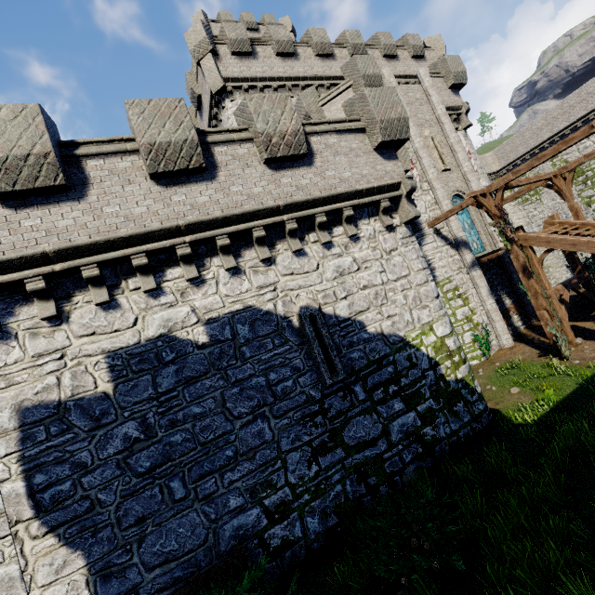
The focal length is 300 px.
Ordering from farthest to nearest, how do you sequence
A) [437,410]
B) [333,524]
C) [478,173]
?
[478,173] → [437,410] → [333,524]

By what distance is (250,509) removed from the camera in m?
6.87

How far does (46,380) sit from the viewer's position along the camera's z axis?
6.15 metres

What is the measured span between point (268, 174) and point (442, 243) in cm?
1193

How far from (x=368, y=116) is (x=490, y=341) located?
13.1 meters

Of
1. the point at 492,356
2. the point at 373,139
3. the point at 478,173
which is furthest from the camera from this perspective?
the point at 478,173

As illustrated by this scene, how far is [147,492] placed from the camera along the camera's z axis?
630 cm

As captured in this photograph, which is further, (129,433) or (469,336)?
(469,336)

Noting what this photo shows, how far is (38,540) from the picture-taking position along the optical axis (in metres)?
5.59

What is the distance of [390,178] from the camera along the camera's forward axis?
9.99m

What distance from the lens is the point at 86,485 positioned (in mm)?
5996

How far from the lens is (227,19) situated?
103ft

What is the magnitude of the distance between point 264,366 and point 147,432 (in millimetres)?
2949

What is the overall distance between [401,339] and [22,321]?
31.2 ft

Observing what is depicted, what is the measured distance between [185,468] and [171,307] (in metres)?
3.66

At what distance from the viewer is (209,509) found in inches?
260

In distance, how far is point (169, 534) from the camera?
6.27 m

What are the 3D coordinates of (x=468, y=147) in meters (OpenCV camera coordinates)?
(10.88, -9.57, 18.97)

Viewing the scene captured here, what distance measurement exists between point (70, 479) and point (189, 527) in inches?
103

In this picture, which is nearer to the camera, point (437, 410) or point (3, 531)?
point (3, 531)

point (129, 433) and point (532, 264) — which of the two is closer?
point (129, 433)

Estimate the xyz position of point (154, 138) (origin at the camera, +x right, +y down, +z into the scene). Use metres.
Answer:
(-3.34, -3.72, 6.97)

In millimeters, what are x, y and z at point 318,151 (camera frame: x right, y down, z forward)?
(644, -4507, 9156)
